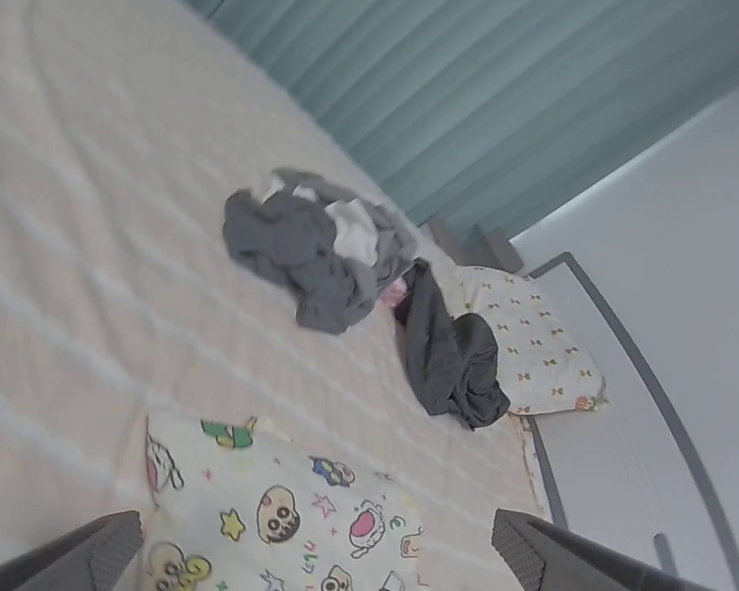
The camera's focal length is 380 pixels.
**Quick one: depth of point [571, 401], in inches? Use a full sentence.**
Looking through the camera, point [571, 401] is about 43.8 in away.

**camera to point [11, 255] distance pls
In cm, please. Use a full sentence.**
The camera is separated from point [11, 255] by 22.1 cm.

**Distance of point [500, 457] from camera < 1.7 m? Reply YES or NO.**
YES.

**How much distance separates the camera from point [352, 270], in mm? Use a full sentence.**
The distance between the lens and point [352, 270] is 554 mm.

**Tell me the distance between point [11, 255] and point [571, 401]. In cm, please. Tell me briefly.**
Straight-line distance, point [11, 255] to point [571, 401]: 133.9 cm.

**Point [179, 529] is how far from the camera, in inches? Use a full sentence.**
Looking through the camera, point [179, 529] is about 7.6 in away.

